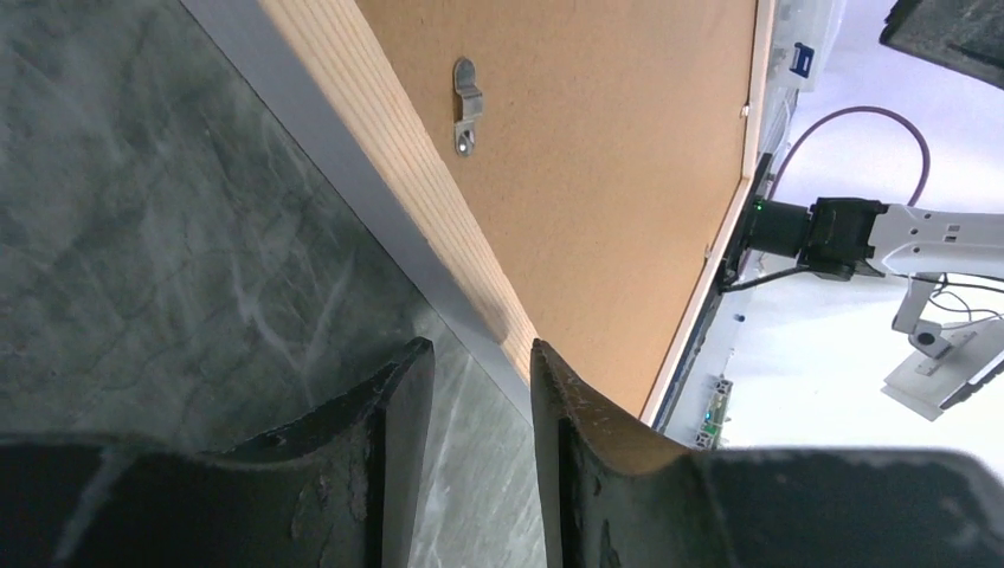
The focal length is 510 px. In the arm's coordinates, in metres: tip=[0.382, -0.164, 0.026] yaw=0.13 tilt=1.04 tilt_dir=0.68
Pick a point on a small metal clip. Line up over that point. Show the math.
Small metal clip: pixel (471, 103)
Spot straight below the gripper: (471, 343)
Error right in the image ~ 0.006 m
Error up in the image ~ 0.066 m
Image right, in the arm's axes = (cos(yaw), sin(yaw)) = (cos(0.13), sin(0.13)) = (0.992, 0.130)
Image up, in the arm's axes = (-sin(yaw), cos(yaw)) = (-0.130, 0.992)
Move = error right * image right + error up * image up = 0.006 * (0.992, 0.130) + 0.066 * (-0.130, 0.992) = (-0.003, 0.066) m
Goal = tip + move = (0.382, -0.164) + (-0.003, 0.066) = (0.379, -0.098) m
Length of the move = sqrt((-0.003)**2 + 0.066**2) = 0.066 m
Lined up before moving (within 0.02 m)? 0.066 >= 0.02, so no
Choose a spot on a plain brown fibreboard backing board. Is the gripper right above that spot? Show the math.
Plain brown fibreboard backing board: pixel (597, 178)
Spot straight below the gripper: (471, 343)
Error right in the image ~ 0.092 m
Error up in the image ~ 0.032 m
Image right, in the arm's axes = (cos(yaw), sin(yaw)) = (cos(0.13), sin(0.13)) = (0.992, 0.130)
Image up, in the arm's axes = (-sin(yaw), cos(yaw)) = (-0.130, 0.992)
Move = error right * image right + error up * image up = 0.092 * (0.992, 0.130) + 0.032 * (-0.130, 0.992) = (0.087, 0.044) m
Goal = tip + move = (0.382, -0.164) + (0.087, 0.044) = (0.469, -0.120) m
Length of the move = sqrt(0.087**2 + 0.044**2) = 0.097 m
Lined up (within 0.02 m)? 0.097 >= 0.02, so no
